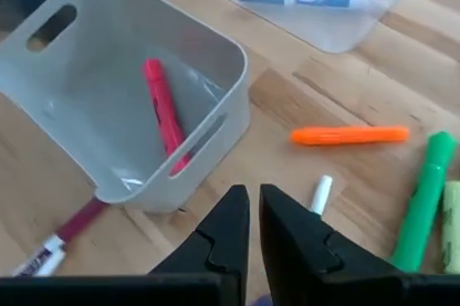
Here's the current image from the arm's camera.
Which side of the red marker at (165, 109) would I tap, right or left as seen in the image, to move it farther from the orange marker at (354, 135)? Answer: Right.
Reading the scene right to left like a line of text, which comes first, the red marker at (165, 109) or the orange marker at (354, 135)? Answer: The orange marker.
